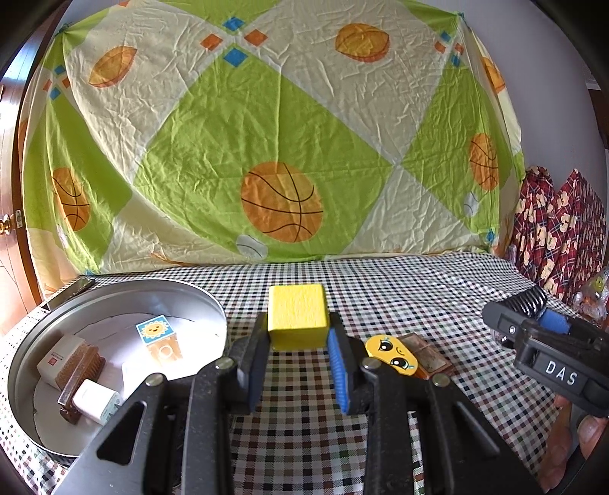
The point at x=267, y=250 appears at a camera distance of 47.4 centimeters.
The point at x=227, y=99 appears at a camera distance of 33.8 centimeters.
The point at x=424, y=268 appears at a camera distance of 44.1 centimeters.
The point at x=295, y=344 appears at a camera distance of 11.1 centimeters.
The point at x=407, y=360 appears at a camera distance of 18.0 centimeters.
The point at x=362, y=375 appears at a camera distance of 7.2 centimeters.
